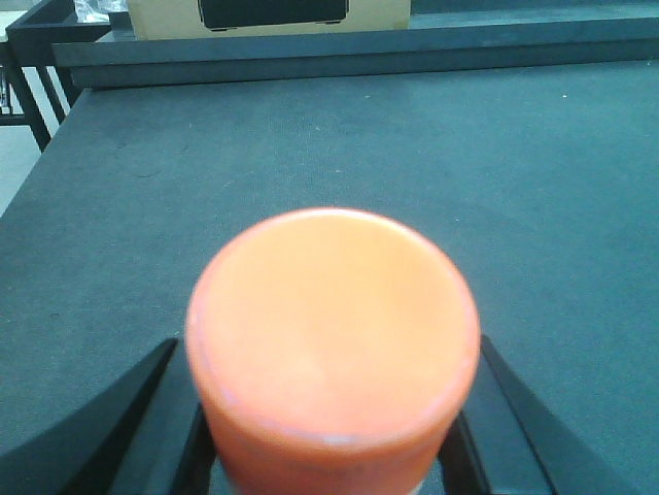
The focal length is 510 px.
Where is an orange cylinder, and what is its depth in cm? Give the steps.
Location: (333, 335)
Edges: (187, 351), (478, 351)
Size in pixels = 478 - 187 = 291 px
True size ~ 4.6 cm
Distance = focal length * true size / size in pixels = 510 * 4.6 / 291 = 8.1 cm
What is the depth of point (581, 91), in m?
0.810
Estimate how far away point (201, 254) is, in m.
0.550
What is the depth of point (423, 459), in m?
0.081
